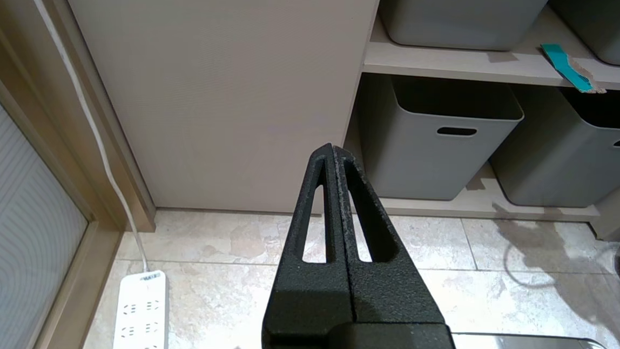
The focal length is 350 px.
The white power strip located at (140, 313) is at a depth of 70.8cm.
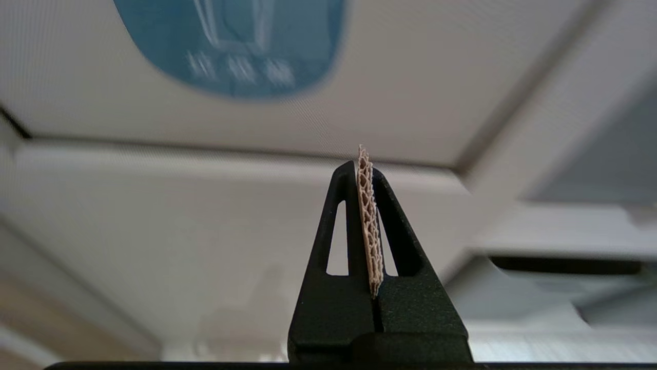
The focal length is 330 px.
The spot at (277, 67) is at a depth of 17.3cm.
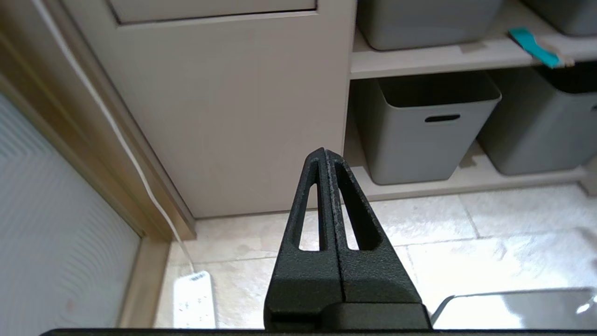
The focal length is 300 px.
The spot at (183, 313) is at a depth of 72.9cm.
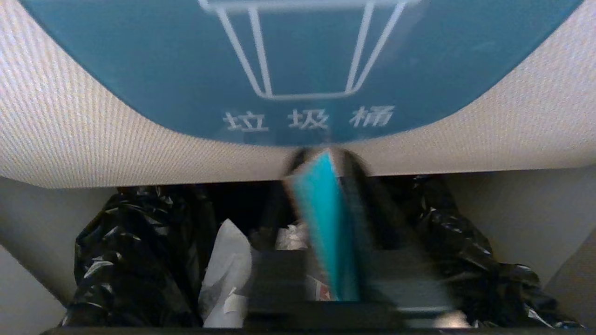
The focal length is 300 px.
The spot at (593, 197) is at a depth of 21.3cm.
